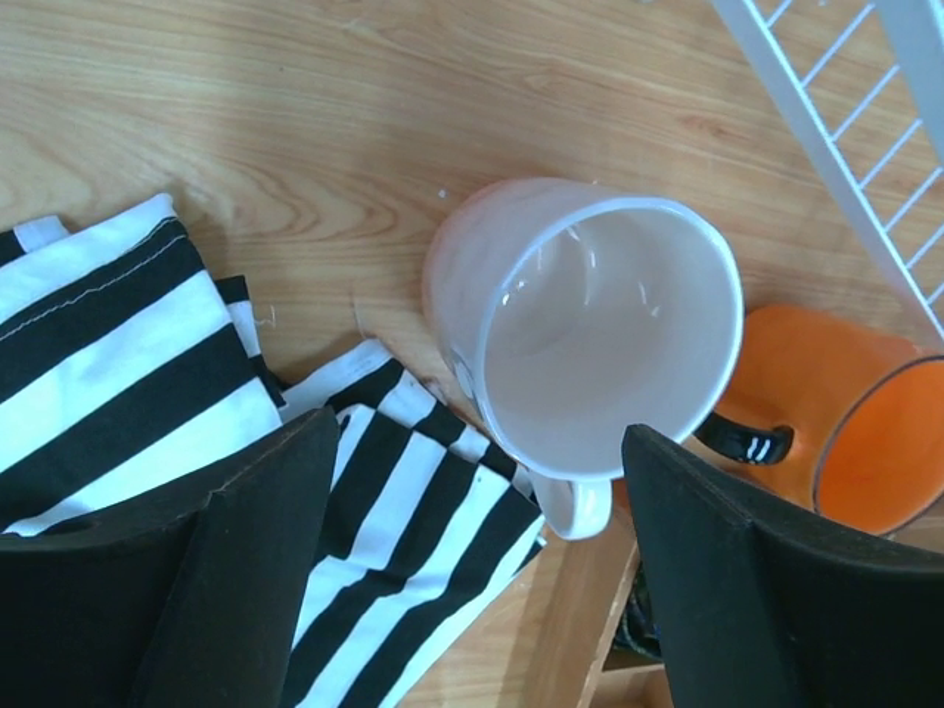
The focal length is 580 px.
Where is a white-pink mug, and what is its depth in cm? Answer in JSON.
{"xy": [590, 325], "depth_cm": 25.2}
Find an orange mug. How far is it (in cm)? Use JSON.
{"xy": [826, 428], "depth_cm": 21.9}
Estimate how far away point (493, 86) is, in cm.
21.4
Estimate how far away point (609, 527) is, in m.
0.277
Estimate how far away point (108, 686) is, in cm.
6.5
